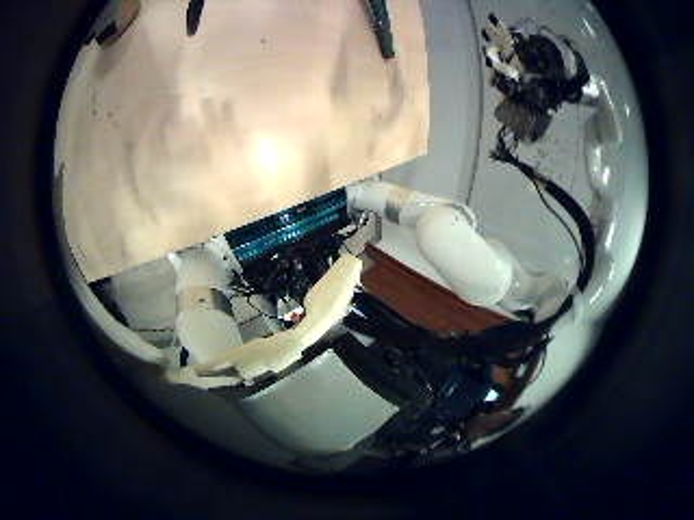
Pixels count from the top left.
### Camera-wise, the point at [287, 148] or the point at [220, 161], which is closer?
the point at [220, 161]

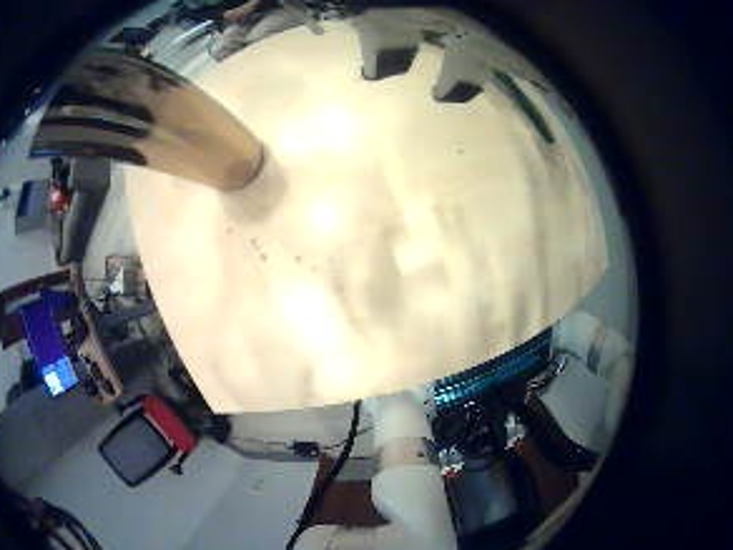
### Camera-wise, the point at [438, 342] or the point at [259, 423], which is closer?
the point at [438, 342]

